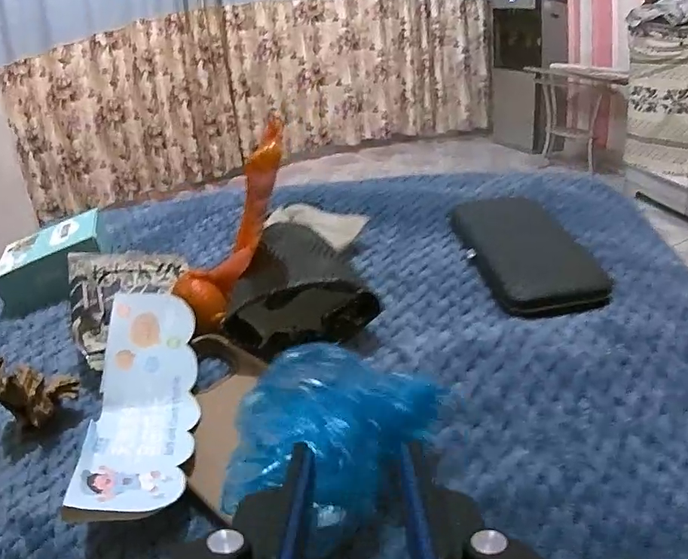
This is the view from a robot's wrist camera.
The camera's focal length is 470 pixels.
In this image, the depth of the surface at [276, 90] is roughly 7.8 feet.
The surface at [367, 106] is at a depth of 8.7 feet.
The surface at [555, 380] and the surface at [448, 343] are 0.2 feet apart.
